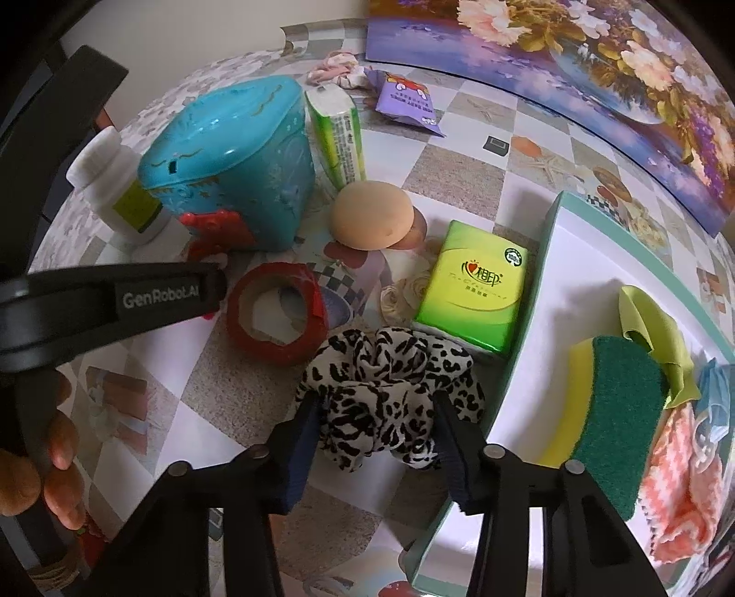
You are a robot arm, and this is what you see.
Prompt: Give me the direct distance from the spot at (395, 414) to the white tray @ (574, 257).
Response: 0.157 m

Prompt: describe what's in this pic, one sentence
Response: A black gripper is closing around a leopard-print scrunchie on a checkered tablecloth, with a tape roll, an egg-like object, a green tissue pack, a blue container and a tray holding a sponge and cloths around it.

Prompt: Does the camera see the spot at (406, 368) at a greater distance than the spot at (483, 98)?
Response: No

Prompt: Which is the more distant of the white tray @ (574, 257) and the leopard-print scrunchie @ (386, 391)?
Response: The white tray

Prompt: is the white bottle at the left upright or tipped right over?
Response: upright

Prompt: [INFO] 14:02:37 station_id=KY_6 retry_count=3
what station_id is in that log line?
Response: The station_id is KY_6.

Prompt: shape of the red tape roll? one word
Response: ring

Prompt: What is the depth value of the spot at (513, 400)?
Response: 0.128 m

